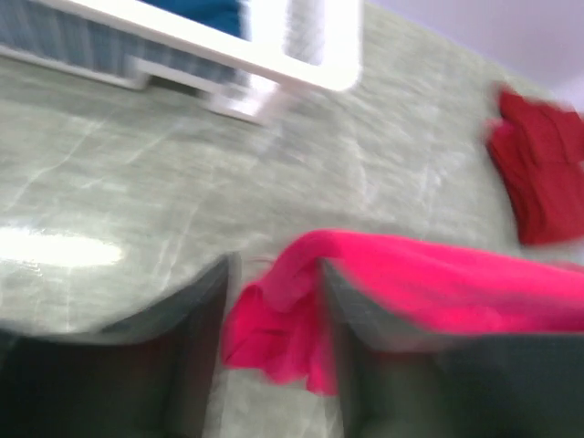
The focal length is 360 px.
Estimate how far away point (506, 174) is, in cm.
58.8
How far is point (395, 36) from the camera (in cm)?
56.3
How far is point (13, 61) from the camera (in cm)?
32.4
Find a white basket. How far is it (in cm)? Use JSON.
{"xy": [301, 46], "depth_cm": 38.3}
